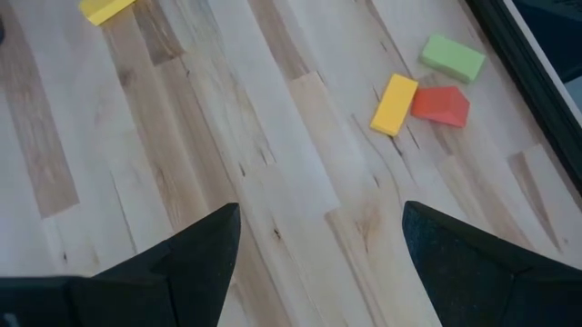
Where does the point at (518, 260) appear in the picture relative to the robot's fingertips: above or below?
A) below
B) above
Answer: A) below
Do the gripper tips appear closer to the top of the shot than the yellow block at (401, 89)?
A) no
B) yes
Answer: A) no
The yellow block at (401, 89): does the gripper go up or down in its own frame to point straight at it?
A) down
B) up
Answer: B) up
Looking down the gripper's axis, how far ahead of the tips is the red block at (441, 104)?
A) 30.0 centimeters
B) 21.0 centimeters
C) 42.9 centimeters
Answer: B) 21.0 centimeters
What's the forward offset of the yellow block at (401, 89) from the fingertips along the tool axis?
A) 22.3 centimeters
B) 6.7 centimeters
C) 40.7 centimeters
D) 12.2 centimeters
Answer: A) 22.3 centimeters
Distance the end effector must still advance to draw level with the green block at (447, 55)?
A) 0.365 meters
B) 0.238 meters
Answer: B) 0.238 meters
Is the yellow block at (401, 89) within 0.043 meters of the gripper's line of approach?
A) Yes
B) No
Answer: B) No
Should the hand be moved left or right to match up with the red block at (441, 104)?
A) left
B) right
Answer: B) right
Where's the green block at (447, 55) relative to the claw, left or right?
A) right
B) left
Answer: A) right
